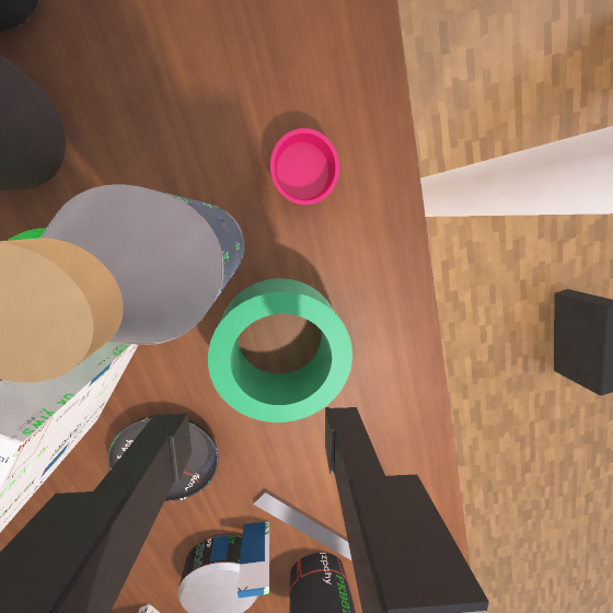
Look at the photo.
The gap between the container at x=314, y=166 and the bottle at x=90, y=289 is 3.9 centimeters.
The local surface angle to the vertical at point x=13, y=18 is 0 degrees.
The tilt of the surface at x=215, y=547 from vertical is 0 degrees.
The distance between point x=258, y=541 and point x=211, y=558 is 4.9 centimeters.
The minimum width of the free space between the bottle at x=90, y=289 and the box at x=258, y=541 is 27.5 centimeters.
